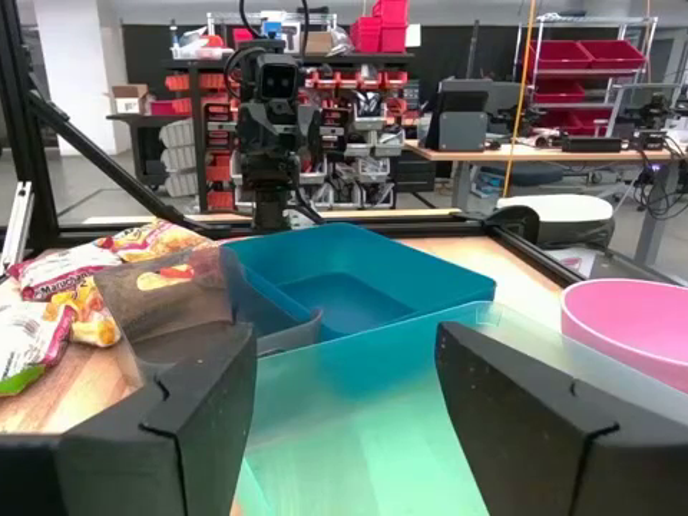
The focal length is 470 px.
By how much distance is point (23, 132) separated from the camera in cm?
62.7

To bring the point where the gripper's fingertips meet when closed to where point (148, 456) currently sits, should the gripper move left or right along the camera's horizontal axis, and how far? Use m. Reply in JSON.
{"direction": "left", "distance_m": 0.021}

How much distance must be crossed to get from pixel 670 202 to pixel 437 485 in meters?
3.00

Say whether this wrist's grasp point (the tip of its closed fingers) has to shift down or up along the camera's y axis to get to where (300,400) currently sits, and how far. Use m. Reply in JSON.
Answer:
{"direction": "down", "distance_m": 0.078}

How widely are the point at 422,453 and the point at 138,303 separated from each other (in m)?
0.29

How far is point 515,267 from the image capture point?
661 millimetres

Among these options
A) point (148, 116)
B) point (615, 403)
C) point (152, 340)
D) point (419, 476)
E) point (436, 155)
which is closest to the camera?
point (615, 403)

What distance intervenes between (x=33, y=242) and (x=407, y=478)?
2.147 ft

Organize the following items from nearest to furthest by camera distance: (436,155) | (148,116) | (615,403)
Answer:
(615,403)
(436,155)
(148,116)

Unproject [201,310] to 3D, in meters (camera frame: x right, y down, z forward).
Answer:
(-0.150, 0.055, 0.474)

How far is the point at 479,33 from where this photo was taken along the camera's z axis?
447.8 centimetres

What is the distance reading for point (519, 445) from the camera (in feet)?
0.25

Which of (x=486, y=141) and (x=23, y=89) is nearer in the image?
(x=23, y=89)

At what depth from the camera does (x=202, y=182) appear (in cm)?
264.4

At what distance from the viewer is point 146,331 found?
443mm

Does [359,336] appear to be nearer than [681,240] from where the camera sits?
Yes

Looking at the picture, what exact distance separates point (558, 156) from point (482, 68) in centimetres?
267.5

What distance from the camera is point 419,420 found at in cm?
35.1

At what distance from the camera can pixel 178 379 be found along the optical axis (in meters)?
0.07

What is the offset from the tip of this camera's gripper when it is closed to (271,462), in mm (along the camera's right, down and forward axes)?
(-48, 116, 193)

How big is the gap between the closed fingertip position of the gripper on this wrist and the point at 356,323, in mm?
391

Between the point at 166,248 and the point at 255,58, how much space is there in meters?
0.27

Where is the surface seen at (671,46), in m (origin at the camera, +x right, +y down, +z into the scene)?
(2.983, -1.937, 4.528)

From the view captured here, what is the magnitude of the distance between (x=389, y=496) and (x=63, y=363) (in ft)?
1.03

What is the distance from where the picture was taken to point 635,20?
4.31 metres

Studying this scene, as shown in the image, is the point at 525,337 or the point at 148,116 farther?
the point at 148,116

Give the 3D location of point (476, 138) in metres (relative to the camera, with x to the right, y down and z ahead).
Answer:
(0.624, -0.569, 2.276)
